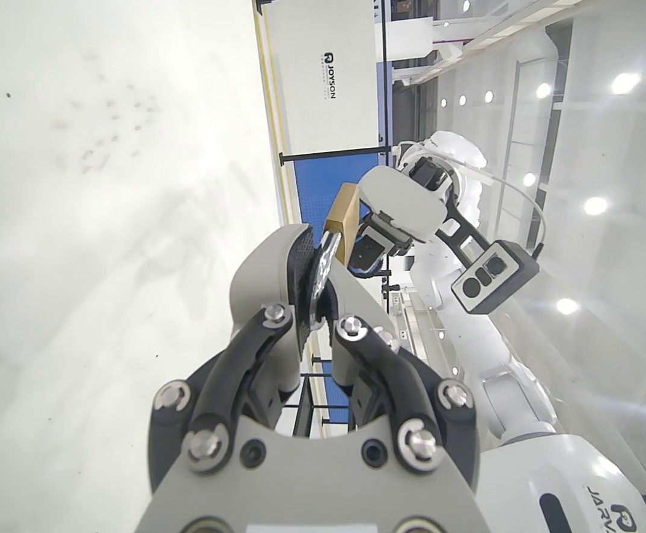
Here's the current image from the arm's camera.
> Under 4 m from the camera, the spot at column 574, row 98?
No.
> How far does the camera sit from the spot at column 594, row 219?
Approximately 6.61 m.
> The spot at column 538, row 348 — depth?
Approximately 7.15 m.
> Compare the depth of the spot at column 274, row 228 and the spot at column 98, row 279. Which is farther?
The spot at column 274, row 228.
> Can you tell me which is farther away, the spot at column 609, row 258 or the spot at column 546, row 187?
The spot at column 546, row 187.
> What distance separates the spot at column 574, row 98 from the spot at column 546, row 187?
Approximately 2.31 m.
